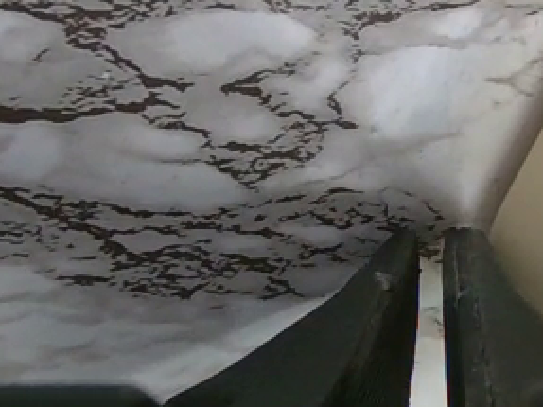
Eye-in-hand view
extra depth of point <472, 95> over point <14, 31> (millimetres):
32
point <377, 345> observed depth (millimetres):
95
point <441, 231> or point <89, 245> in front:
point <89, 245>
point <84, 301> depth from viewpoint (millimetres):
130
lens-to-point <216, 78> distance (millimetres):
117
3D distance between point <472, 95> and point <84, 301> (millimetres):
68
